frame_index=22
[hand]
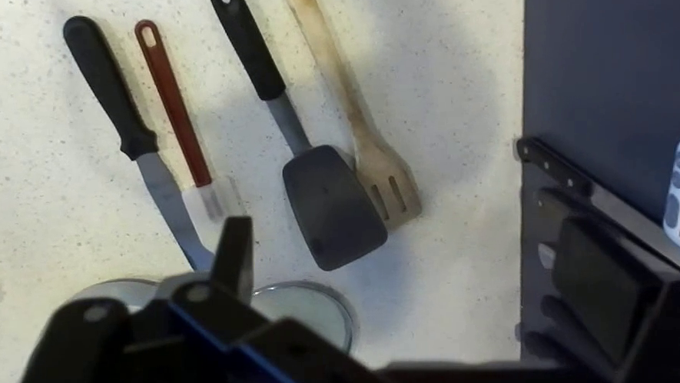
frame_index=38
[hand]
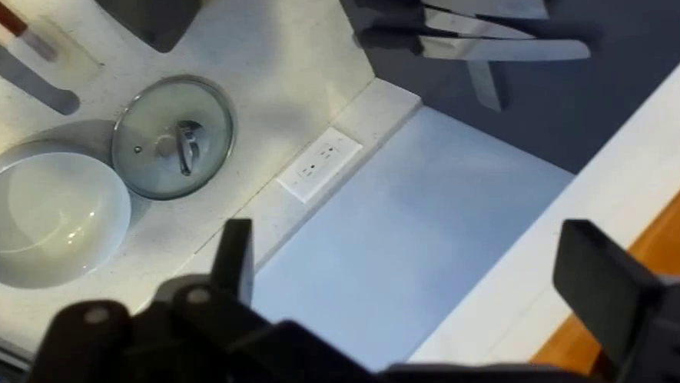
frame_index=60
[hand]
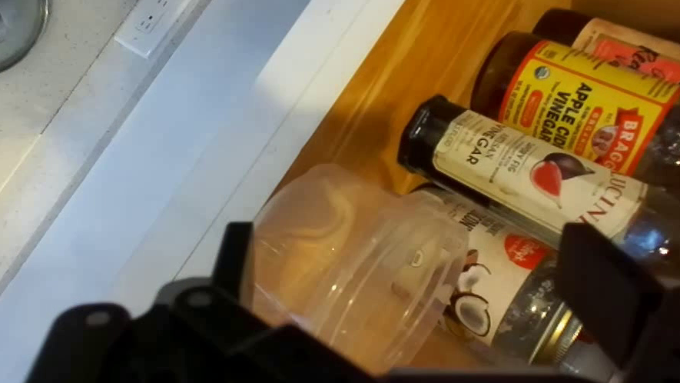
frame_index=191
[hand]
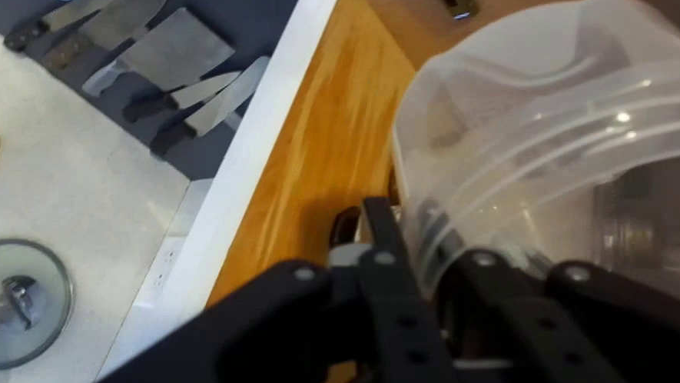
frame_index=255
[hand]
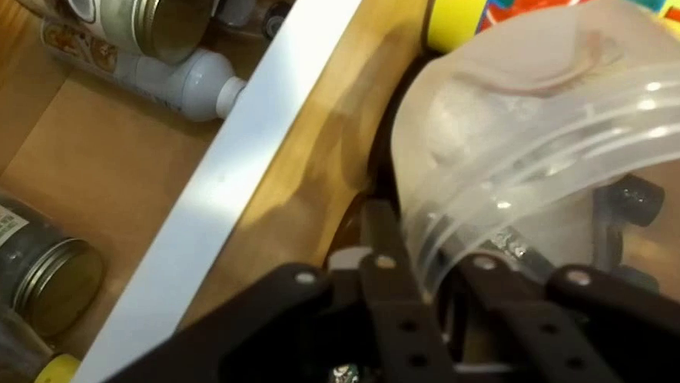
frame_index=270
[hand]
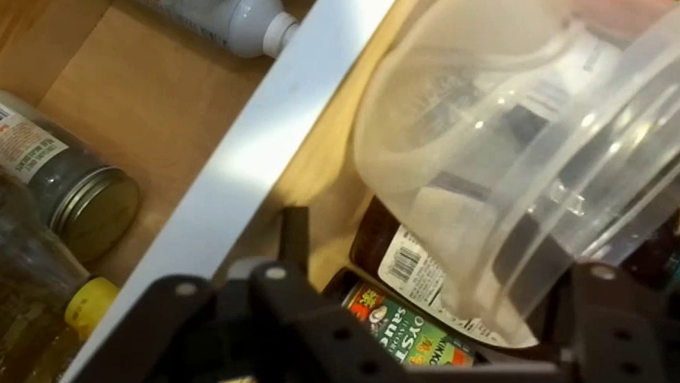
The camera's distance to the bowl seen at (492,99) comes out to 13.7 cm.
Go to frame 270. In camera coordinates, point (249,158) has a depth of 14.0 cm.
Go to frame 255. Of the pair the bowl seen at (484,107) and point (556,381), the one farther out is the bowl seen at (484,107).
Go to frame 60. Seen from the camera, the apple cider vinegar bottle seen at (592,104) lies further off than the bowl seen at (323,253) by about 11.0 cm.
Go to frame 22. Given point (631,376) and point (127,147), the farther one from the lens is point (127,147).
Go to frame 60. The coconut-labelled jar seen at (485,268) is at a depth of 36.2 cm.
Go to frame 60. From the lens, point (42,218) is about 70.0 cm away.
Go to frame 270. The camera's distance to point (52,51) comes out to 44.0 cm.
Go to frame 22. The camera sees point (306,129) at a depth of 54.5 cm.
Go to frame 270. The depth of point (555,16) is 13.4 cm.
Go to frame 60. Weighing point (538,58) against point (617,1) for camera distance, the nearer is point (538,58).
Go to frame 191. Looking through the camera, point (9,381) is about 72.1 cm away.
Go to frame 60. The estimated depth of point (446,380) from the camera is 9.6 cm.
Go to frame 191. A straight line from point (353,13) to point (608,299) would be 39.1 cm long.
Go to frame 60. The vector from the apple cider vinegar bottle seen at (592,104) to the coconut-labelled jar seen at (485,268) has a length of 12.1 cm.
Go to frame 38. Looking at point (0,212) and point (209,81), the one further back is point (209,81).
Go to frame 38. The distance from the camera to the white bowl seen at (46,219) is 63.9 cm.
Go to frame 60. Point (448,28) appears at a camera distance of 33.7 cm.
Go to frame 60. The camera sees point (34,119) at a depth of 71.8 cm.
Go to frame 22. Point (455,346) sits 72.3 cm from the camera.
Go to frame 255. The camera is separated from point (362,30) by 18.5 cm.
